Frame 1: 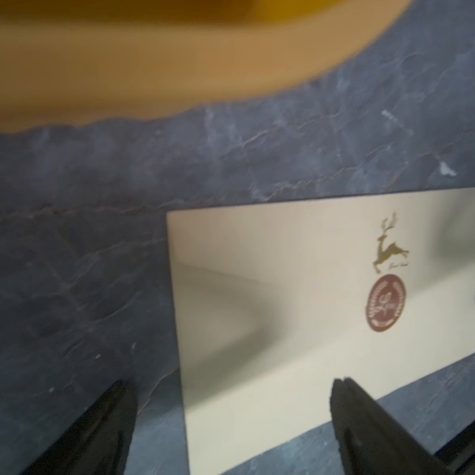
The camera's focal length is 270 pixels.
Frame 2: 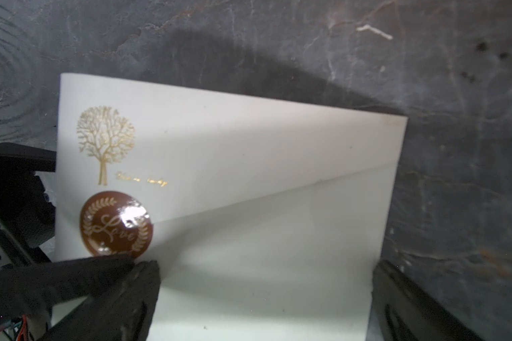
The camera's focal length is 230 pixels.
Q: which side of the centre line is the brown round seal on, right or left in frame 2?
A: left
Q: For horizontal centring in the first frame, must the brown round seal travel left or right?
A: left
